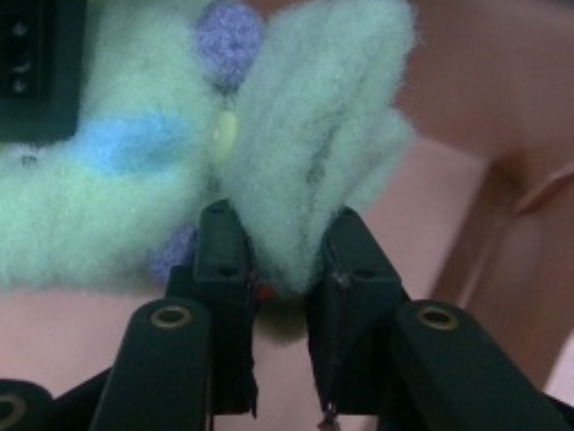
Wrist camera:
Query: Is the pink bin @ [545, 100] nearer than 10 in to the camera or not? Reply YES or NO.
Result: YES
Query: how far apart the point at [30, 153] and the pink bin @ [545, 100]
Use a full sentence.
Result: The distance from the point at [30, 153] to the pink bin @ [545, 100] is 4.8 in.
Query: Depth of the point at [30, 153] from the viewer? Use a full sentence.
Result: The distance between the lens and the point at [30, 153] is 3.2 in.
